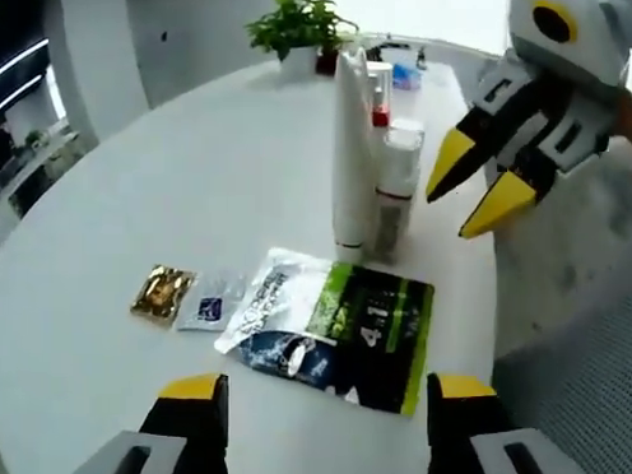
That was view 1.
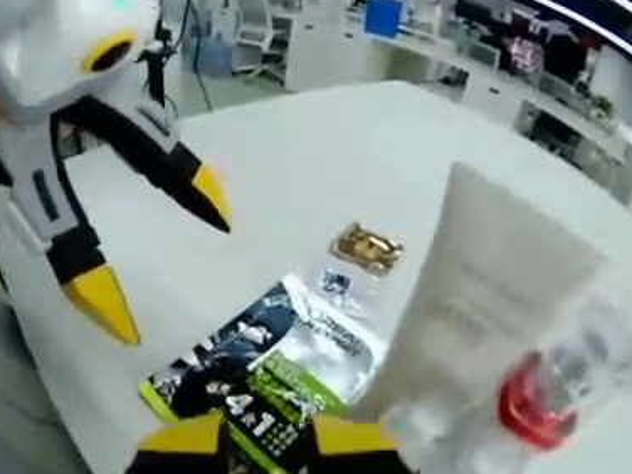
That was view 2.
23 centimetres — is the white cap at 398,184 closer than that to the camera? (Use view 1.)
yes
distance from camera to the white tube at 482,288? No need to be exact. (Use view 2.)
11 centimetres
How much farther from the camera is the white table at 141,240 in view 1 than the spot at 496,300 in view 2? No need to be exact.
20 centimetres
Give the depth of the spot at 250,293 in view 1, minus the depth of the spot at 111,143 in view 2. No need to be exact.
5 centimetres
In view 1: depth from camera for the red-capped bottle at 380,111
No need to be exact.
19 centimetres
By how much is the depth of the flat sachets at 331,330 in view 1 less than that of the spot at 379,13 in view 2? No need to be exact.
223 centimetres
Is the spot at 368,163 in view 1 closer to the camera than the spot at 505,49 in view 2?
yes
